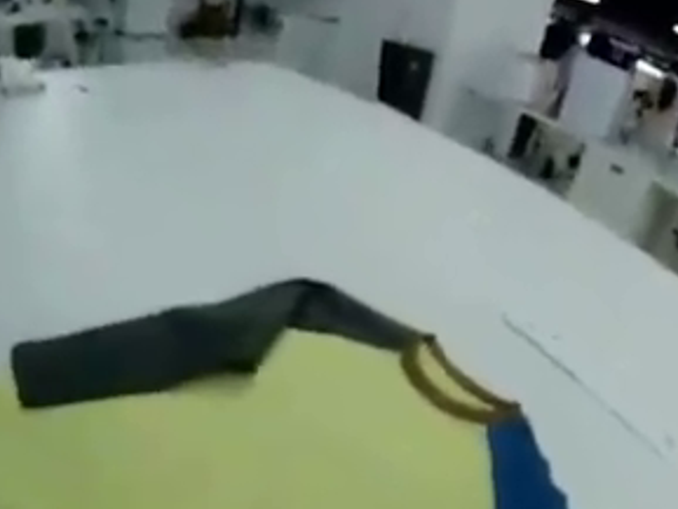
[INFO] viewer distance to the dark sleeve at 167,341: 43.3 cm
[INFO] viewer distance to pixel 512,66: 254.4 cm
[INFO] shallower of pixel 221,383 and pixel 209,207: pixel 221,383
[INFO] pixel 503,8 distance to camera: 278.3 cm
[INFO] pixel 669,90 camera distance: 349.8 cm
